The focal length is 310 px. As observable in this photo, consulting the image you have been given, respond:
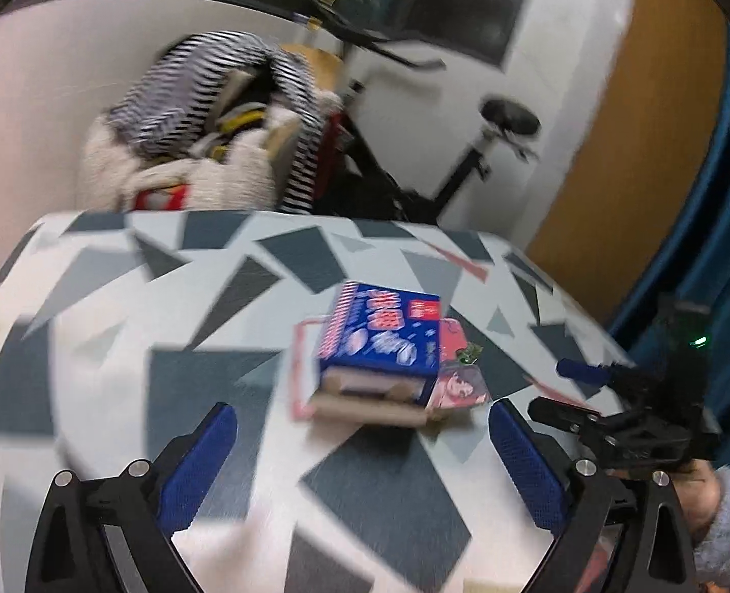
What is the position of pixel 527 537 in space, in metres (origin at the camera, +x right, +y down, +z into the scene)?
(0.131, 0.187, 0.166)

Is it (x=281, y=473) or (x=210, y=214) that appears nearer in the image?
(x=281, y=473)

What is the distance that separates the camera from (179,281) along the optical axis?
0.285 m

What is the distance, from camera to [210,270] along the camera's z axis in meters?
0.312

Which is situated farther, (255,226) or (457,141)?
(457,141)

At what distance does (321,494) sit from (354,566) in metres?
0.055

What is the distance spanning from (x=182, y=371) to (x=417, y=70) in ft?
4.314

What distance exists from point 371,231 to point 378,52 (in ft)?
3.200

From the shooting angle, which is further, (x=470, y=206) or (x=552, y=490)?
(x=470, y=206)

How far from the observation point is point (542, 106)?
2.942 ft

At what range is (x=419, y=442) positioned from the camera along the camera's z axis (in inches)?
8.80

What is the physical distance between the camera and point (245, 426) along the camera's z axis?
0.194 metres

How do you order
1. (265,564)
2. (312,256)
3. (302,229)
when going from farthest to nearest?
(302,229) → (312,256) → (265,564)

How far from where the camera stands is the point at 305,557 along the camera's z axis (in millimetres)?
135

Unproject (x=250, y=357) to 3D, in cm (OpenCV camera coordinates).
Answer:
(-9.4, 4.9, 24.3)

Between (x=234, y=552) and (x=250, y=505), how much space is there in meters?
0.034

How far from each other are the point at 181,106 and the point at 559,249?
3.031ft

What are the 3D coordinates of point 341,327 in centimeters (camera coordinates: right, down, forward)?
(-1.6, 2.1, 20.9)

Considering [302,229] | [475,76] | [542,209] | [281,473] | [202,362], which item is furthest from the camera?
[542,209]

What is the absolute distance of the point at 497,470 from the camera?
8.44 inches

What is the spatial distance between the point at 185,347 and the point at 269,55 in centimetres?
67.2

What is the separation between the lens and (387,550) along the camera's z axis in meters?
0.149

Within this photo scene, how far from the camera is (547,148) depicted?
0.972 meters
